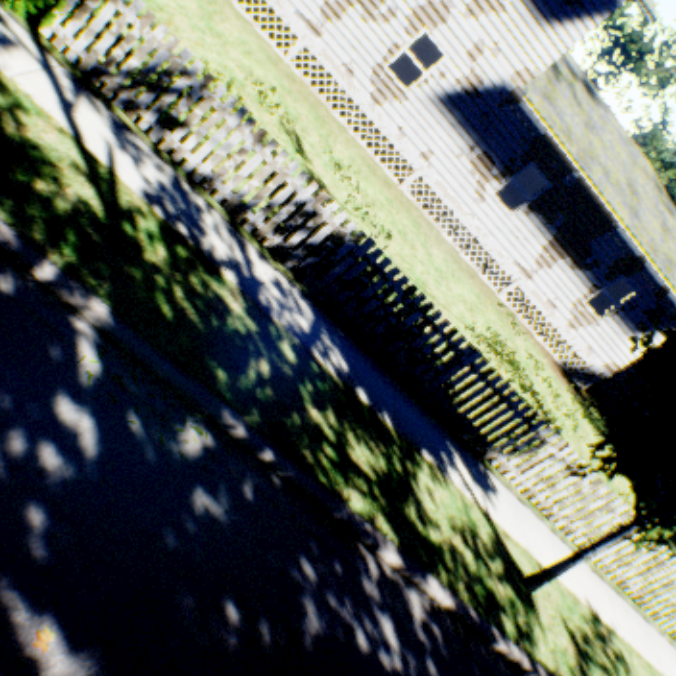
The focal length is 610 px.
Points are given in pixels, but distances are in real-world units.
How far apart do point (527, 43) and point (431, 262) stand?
22.0 feet

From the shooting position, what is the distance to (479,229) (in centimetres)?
1895

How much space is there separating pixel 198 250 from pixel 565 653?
7225 millimetres

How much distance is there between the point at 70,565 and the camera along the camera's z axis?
423 centimetres

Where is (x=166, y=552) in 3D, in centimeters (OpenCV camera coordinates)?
(-126, 157, 483)

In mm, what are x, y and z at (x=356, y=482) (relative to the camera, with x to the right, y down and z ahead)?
(233, 1602, 7100)

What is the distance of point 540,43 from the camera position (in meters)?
16.1

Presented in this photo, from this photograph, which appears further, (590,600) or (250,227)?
(590,600)

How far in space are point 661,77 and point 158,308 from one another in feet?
199

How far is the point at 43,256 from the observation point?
5450 millimetres

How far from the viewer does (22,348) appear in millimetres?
4900

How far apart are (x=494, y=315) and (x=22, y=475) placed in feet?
51.3

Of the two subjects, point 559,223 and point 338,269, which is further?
point 559,223

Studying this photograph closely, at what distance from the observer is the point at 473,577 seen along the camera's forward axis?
7868 mm

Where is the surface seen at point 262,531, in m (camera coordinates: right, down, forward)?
(-0.65, 1.69, 5.72)

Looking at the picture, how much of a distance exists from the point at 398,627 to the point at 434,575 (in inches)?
39.0

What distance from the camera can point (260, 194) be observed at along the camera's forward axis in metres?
8.53

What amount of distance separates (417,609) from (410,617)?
206 mm

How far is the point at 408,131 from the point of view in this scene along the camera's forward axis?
17.7 metres

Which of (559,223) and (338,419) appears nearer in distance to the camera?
(338,419)

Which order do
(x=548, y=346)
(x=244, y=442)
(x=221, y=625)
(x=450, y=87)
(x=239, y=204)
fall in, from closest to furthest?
(x=221, y=625), (x=244, y=442), (x=239, y=204), (x=450, y=87), (x=548, y=346)

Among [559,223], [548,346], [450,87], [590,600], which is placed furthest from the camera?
[548,346]

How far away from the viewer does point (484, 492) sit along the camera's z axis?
31.8 feet
